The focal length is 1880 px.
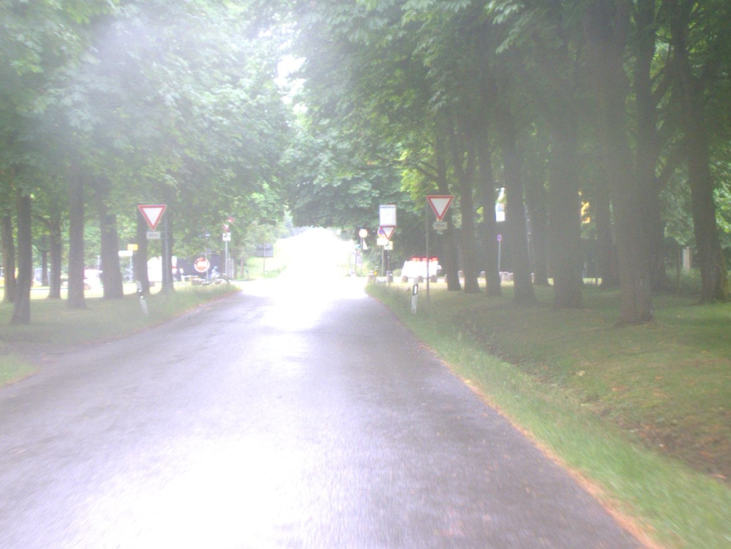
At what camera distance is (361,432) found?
15.7 metres

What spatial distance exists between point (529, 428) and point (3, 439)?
4.48 metres

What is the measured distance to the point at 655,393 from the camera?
77.4 ft

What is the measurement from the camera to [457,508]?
11036mm

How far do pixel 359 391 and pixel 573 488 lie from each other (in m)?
8.38

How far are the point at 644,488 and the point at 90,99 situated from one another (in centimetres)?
2198

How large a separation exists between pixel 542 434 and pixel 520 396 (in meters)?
3.32

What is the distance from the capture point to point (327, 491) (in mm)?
11796

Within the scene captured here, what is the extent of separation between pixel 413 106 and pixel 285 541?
158ft

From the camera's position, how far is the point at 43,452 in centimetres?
1438

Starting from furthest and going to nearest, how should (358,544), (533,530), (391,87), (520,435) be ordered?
(391,87) > (520,435) > (533,530) > (358,544)

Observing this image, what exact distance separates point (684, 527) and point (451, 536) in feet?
4.05

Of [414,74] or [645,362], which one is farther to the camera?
[414,74]

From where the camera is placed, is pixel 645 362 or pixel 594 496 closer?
pixel 594 496

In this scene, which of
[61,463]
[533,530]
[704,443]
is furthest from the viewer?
[704,443]

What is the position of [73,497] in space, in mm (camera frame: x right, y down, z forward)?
(-1808, 1371, 11594)

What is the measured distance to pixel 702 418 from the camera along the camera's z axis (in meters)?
20.2

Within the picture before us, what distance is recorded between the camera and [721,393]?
22.1 metres

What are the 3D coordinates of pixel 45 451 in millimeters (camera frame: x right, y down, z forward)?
(-2513, 1377, 14697)

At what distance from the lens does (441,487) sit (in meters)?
12.0

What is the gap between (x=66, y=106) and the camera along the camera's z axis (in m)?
33.3

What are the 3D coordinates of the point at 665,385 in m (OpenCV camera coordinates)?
(3.88, 1.43, 24.41)

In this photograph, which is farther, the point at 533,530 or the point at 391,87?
the point at 391,87
